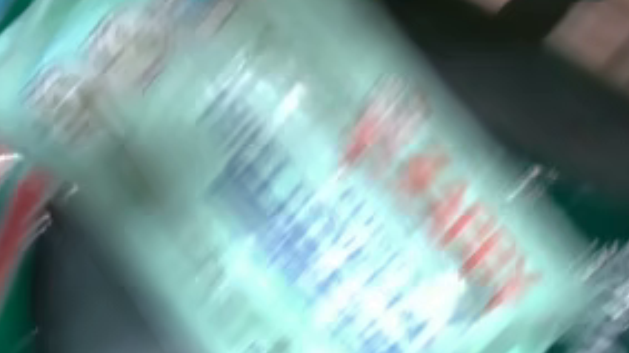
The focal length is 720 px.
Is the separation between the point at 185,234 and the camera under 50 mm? No
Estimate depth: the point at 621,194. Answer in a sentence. The depth of the point at 621,194 is 163 mm.
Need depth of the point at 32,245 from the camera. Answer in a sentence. Relative to the camera, the point at 32,245 sits at a depth of 153 mm.
